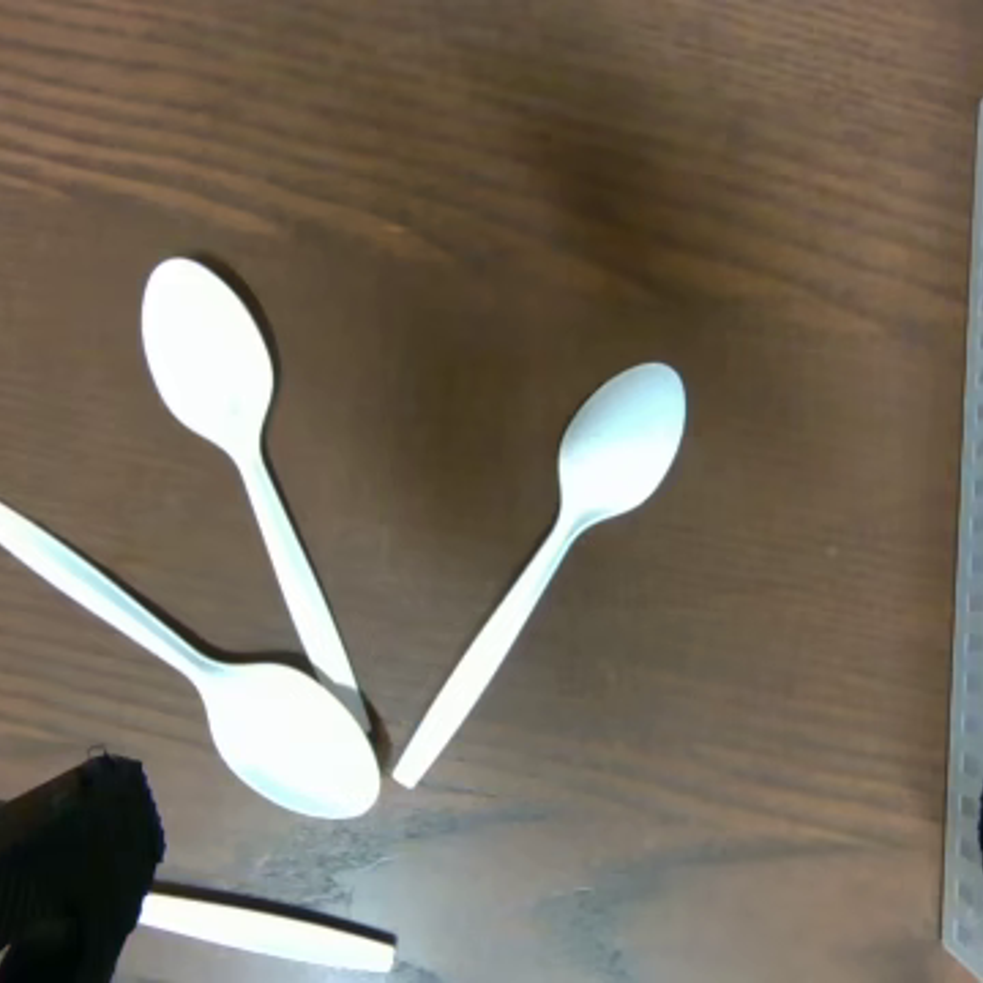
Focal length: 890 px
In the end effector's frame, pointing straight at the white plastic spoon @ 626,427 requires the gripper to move down.
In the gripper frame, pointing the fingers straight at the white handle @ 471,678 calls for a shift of 3 cm to the left and 11 cm down.
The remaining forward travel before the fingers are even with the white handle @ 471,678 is 17 cm.
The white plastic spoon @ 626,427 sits 31 cm from the camera.
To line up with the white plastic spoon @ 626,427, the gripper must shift right.
